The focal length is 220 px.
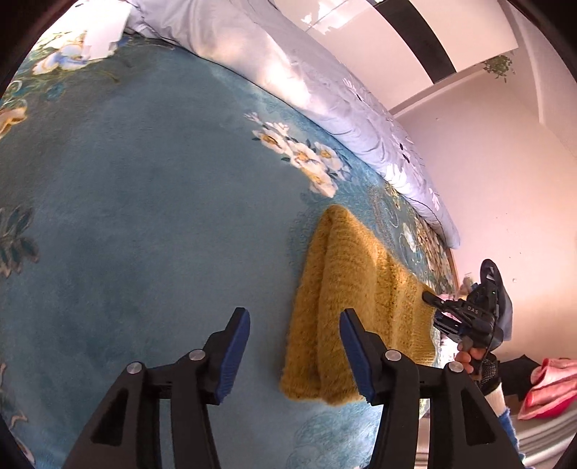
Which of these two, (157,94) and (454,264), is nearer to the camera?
(157,94)

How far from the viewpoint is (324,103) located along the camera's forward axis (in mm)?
281

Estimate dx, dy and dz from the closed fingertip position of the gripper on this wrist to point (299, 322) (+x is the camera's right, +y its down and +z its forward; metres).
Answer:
(0.005, 0.015, 0.023)

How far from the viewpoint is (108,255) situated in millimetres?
86

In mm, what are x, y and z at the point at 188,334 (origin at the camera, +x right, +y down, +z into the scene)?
(-55, 43, 104)

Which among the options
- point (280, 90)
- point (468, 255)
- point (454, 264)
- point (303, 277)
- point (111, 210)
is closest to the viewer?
point (111, 210)

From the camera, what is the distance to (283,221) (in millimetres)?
182

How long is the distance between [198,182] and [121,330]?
0.106 metres

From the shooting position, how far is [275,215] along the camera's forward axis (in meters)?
0.178

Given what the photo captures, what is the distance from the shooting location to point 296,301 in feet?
0.537

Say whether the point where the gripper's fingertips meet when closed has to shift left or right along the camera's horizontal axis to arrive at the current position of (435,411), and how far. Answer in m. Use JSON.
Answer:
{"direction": "right", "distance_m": 0.051}

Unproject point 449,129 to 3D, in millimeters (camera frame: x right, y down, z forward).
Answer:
(2119, -1672, 2080)

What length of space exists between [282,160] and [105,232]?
0.567 ft

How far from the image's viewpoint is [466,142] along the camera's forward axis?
1.865 metres

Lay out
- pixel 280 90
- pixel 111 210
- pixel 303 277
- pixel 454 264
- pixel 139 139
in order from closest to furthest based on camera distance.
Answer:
pixel 111 210
pixel 139 139
pixel 303 277
pixel 280 90
pixel 454 264

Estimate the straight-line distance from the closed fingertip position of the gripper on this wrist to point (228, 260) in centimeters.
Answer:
5.1

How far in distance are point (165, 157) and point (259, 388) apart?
0.165 meters

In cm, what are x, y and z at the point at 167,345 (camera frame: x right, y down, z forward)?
(-6.4, 4.7, 9.4)

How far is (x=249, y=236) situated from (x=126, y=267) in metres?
0.086

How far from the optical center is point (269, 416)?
0.379 ft

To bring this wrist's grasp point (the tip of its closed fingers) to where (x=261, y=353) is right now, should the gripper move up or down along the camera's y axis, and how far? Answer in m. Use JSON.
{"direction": "down", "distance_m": 0.028}

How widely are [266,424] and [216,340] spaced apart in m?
0.082

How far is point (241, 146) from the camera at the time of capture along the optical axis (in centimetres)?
17.7

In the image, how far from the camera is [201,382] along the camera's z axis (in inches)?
2.43

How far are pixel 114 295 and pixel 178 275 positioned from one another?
0.127 feet

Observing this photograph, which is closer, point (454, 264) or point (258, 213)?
point (258, 213)

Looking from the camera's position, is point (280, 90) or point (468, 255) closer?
point (280, 90)
